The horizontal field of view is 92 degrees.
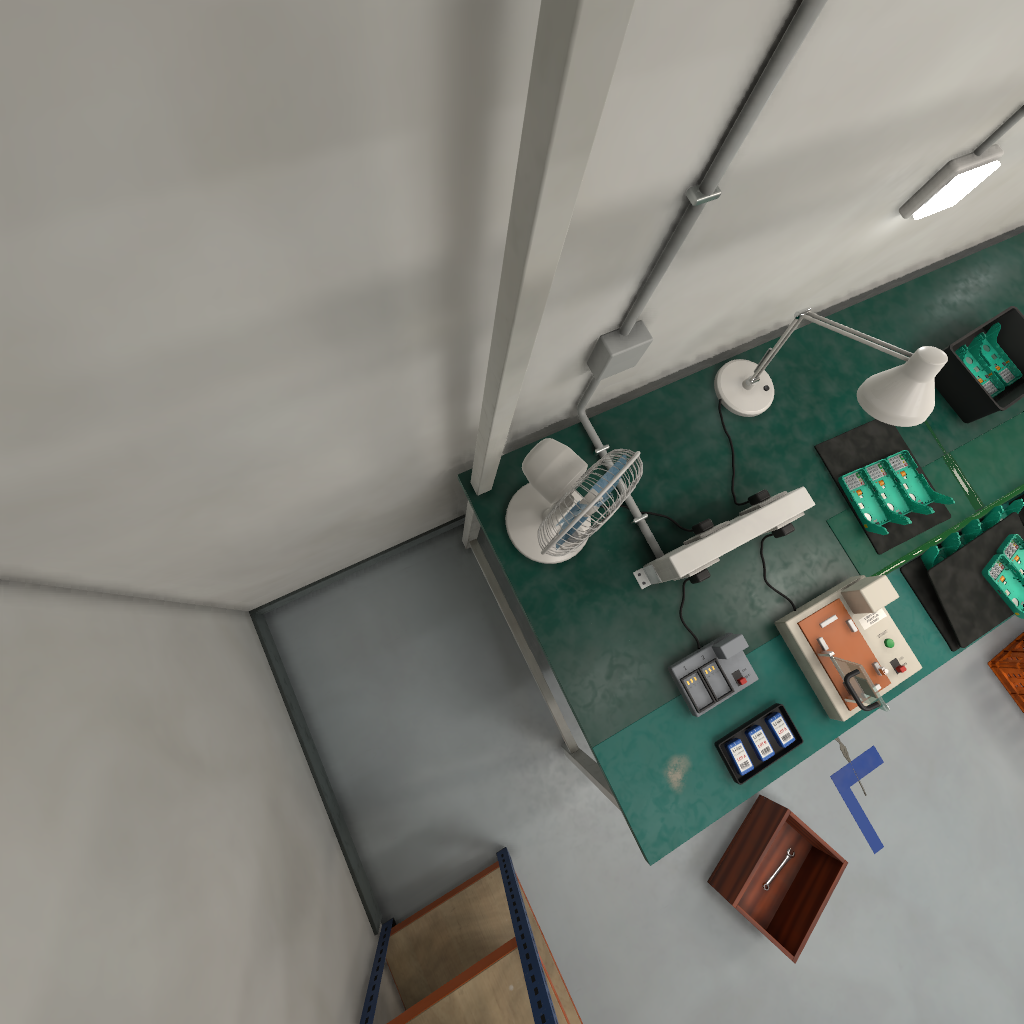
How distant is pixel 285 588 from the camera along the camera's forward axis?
161.1cm

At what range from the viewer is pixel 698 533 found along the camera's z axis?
3.733ft

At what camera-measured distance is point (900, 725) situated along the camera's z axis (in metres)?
1.956

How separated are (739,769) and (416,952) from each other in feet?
3.858

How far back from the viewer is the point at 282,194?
1.314 feet

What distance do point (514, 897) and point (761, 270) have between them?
1.691 metres

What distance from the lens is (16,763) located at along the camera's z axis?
0.638m

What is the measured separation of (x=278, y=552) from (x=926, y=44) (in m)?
1.443

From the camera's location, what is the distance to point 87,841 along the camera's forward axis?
68.7 centimetres

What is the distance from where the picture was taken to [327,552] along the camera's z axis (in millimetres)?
1448

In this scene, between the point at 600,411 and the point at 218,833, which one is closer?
the point at 218,833

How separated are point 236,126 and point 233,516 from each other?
0.723 metres

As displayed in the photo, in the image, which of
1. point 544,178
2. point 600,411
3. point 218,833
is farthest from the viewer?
point 600,411

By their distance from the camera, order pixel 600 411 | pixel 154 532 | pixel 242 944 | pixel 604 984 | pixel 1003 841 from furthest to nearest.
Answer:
pixel 1003 841
pixel 604 984
pixel 600 411
pixel 242 944
pixel 154 532

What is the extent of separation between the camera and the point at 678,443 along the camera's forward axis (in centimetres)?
129.5

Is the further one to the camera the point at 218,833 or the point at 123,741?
the point at 218,833

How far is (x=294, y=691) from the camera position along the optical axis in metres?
1.710

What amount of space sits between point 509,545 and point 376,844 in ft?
3.974

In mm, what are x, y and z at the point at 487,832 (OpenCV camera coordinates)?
(-84, 1102, 1677)

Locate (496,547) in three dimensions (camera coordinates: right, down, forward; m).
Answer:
(-0.037, 0.085, 1.164)

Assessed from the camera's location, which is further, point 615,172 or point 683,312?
point 683,312

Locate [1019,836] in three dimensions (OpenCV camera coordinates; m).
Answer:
(1.983, 1.268, 1.906)

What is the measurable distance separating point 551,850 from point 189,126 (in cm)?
200.6
